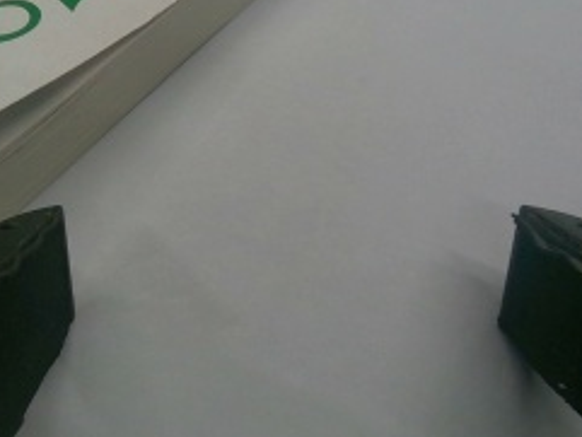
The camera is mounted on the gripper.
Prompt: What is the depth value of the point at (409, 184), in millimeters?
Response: roughly 117 mm

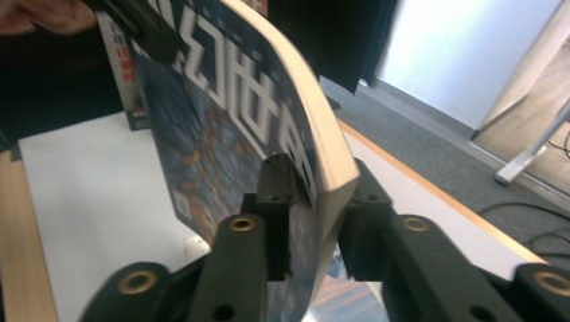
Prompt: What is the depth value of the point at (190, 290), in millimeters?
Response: roughly 63 mm

